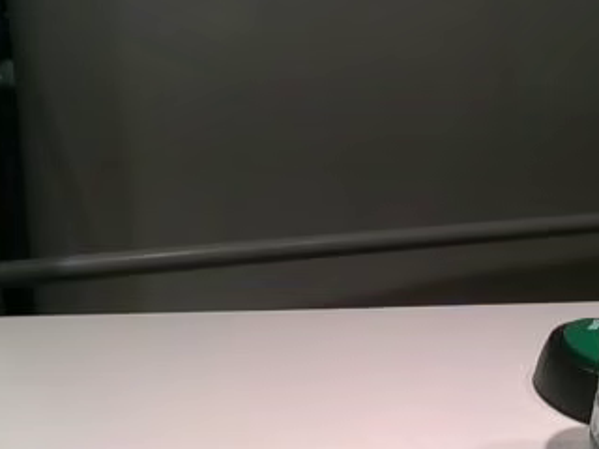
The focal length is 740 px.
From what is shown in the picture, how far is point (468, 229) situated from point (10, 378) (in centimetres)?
55.2

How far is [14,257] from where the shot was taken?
2.908ft

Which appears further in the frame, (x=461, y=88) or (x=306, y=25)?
(x=461, y=88)

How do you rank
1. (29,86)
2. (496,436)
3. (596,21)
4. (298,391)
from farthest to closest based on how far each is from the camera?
(596,21), (29,86), (298,391), (496,436)

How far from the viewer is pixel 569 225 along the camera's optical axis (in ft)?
2.848

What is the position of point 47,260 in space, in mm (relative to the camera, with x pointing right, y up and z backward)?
(-233, -35, -705)

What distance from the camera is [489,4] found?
0.938 metres

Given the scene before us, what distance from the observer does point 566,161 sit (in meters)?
1.044

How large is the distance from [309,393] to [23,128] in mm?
572

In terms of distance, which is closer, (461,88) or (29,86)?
(29,86)

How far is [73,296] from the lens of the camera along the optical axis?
910mm

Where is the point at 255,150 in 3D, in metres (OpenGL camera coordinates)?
(-0.052, 0.088, -0.911)

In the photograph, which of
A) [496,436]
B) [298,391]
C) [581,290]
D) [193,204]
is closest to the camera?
[496,436]

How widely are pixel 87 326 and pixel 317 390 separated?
0.160m

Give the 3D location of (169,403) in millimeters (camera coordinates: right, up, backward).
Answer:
(-67, -93, -379)

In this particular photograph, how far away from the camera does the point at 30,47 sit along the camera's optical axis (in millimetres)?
812

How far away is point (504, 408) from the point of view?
37.6cm

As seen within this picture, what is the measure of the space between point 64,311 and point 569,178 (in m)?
0.718

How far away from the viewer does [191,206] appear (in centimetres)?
91.1

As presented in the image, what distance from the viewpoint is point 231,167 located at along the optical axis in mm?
909

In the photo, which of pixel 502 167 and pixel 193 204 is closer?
pixel 193 204

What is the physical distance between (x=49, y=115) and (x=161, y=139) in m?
0.122

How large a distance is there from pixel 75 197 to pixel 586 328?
0.639 m
